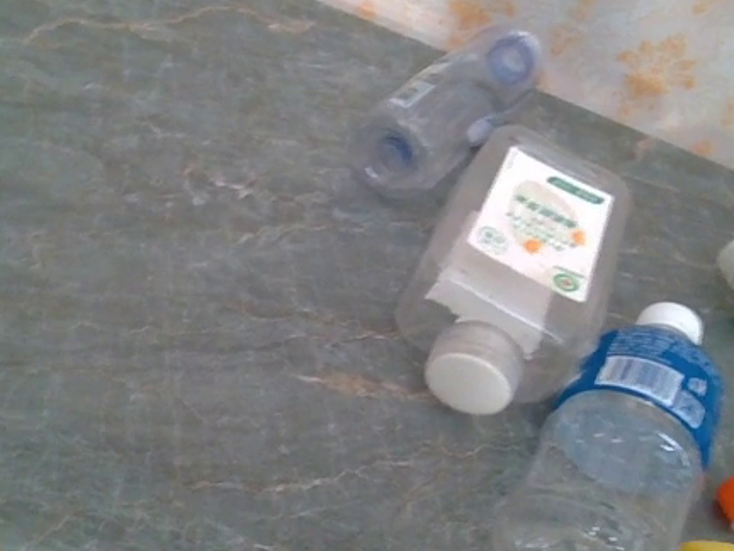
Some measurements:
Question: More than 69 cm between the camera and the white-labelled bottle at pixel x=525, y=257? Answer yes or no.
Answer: no

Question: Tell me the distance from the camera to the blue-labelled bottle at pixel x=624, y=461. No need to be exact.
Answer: roughly 25 cm

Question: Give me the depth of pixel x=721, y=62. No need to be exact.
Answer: roughly 50 cm

